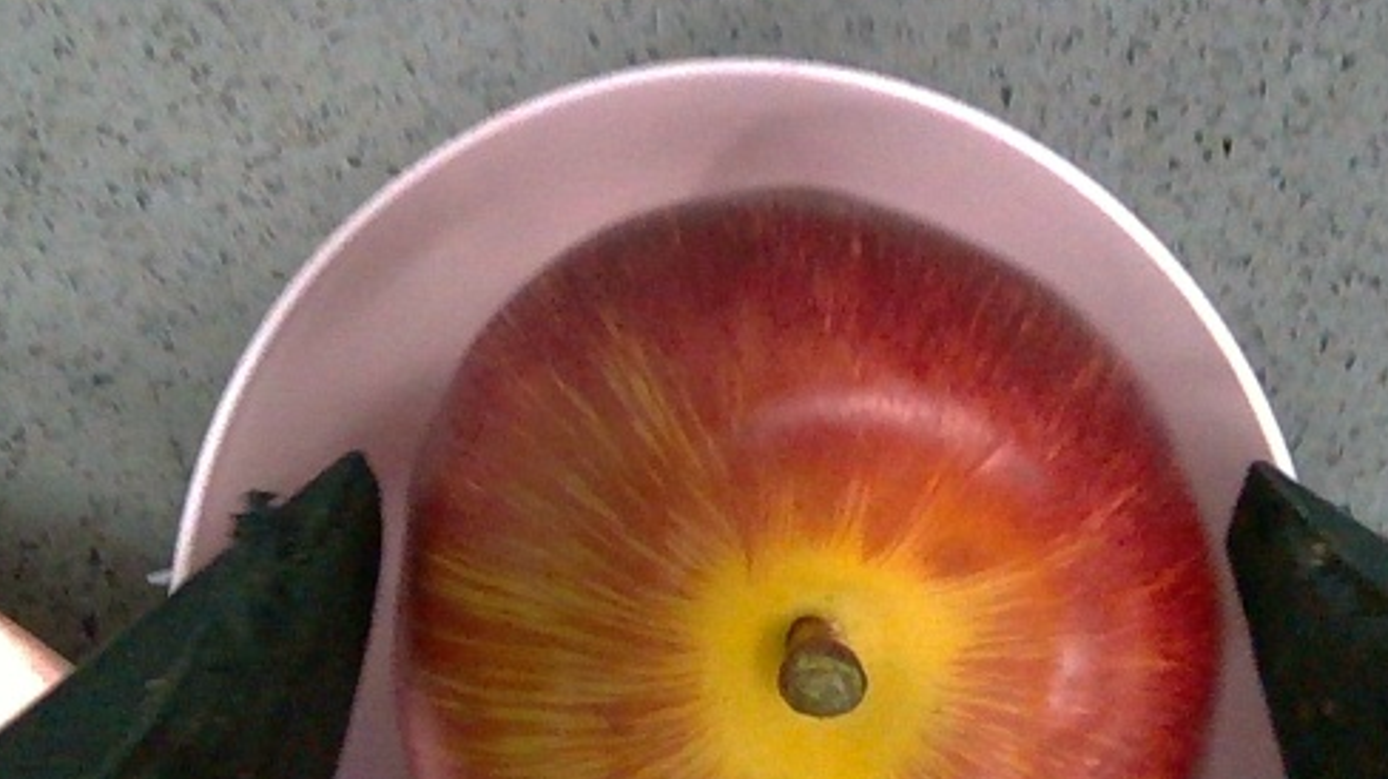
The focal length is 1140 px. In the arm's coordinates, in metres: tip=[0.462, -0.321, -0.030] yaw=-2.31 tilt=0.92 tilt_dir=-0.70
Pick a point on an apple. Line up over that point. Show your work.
Apple: pixel (812, 663)
Going straight down, the gripper lands at: (804, 499)
Error right in the picture: about -0.001 m
Error up in the picture: about -0.016 m
Picture right, in the arm's axes = (cos(yaw), sin(yaw)) = (cos(-2.31), sin(-2.31)) = (-0.674, -0.739)
Picture up, in the arm's axes = (-sin(yaw), cos(yaw)) = (0.739, -0.674)
Move = error right * picture right + error up * picture up = -0.001 * (-0.674, -0.739) + (-0.016) * (0.739, -0.674) = (-0.011, 0.012) m
Target = tip + move = (0.462, -0.321) + (-0.011, 0.012) = (0.451, -0.309) m
Distance to move = sqrt((-0.011)^2 + 0.012^2) = 0.016 m
Lined up to begin with (within 0.02 m)? 0.016 < 0.02, so yes
